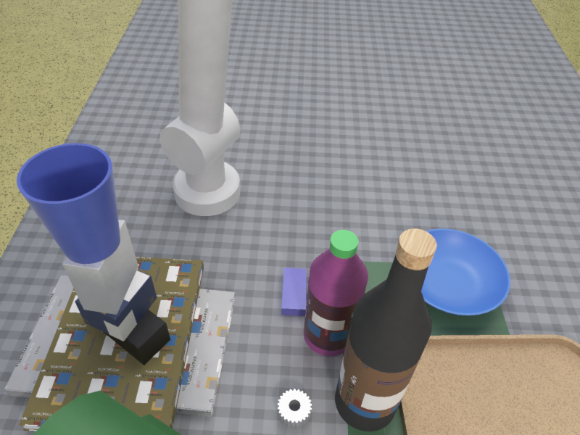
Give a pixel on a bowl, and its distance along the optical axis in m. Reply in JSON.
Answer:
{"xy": [465, 275], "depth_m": 0.767}

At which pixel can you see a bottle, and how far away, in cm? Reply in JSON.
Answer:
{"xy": [386, 338], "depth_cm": 46.7}

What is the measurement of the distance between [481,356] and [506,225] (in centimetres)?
26.3

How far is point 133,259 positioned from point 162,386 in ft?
0.505

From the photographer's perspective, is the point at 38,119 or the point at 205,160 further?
the point at 38,119

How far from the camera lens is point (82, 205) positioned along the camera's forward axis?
0.444 metres

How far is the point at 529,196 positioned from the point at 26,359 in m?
0.818

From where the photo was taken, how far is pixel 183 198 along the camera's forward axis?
0.819 m

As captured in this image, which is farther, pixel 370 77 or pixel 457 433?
pixel 370 77

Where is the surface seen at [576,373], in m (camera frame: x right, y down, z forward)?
(0.371, 0.202, 0.664)

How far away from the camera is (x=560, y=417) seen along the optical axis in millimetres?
624

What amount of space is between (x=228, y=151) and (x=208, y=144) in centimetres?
21.5

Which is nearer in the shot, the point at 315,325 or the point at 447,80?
the point at 315,325

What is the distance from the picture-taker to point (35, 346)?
0.651 metres

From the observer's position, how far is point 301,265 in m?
0.775

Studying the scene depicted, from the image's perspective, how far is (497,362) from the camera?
672 mm

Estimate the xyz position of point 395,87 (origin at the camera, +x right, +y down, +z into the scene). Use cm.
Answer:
(23.0, -28.4, 111.8)

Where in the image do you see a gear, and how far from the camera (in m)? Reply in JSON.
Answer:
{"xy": [291, 415], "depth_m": 0.598}

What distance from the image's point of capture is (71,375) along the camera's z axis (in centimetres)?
61.0

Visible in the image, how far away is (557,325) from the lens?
71.7 cm
